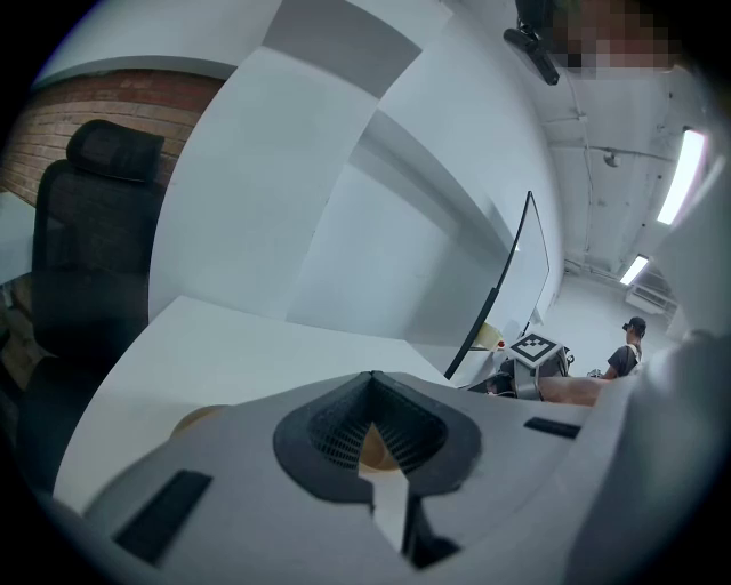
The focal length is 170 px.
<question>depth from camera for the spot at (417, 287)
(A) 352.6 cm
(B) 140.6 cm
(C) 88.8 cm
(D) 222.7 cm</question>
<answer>C</answer>
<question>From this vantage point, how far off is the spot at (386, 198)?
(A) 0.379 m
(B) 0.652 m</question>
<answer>B</answer>
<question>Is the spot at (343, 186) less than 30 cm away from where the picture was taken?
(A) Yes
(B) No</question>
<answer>B</answer>
